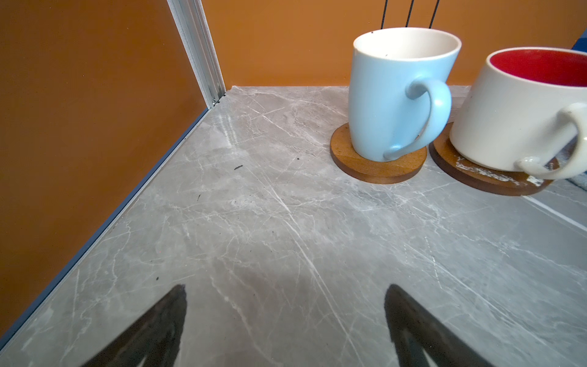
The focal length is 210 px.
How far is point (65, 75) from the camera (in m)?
0.206
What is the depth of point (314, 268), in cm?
17.3
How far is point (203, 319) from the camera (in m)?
0.157
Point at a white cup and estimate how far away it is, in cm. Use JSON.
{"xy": [522, 113], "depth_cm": 16.6}
